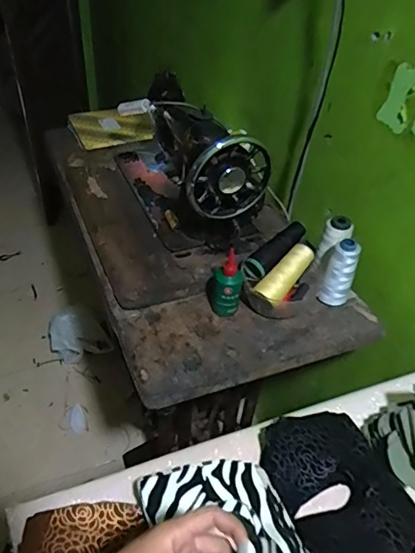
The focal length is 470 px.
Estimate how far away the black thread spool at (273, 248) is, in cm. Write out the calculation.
Opposite edges: (245, 277), (301, 223)
Actual span ≈ 12.4 cm
Span in pixels = √((301 - 245)² + (277 - 223)²) = 78 px
Depth = focal length × actual span / span in pixels = 470 × 12.4 / 78 = 74.7 cm
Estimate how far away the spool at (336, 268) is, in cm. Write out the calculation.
Opposite edges: (352, 238), (328, 305)
Actual span ≈ 10.9 cm
Span in pixels = √((352 - 328)² + (305 - 238)²) = 71 px
Depth = focal length × actual span / span in pixels = 470 × 10.9 / 71 = 72.2 cm
